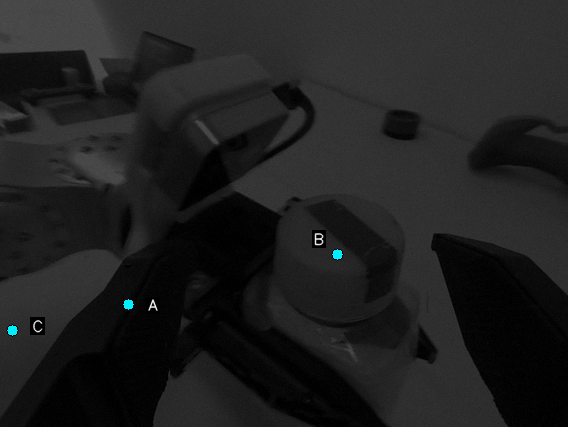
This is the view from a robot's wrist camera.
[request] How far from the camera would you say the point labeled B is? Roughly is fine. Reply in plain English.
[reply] The range from the camera to the point labeled B is 10 centimeters.
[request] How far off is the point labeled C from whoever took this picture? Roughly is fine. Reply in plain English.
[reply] Relative to the camera, the point labeled C sits at a depth of 27 centimeters.
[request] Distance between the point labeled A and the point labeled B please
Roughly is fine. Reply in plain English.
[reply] A string stretched from the point labeled A to the point labeled B would measure 6 centimeters.
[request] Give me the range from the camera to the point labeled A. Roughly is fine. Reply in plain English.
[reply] From where the picture was taken, the point labeled A is about 6 centimeters away.
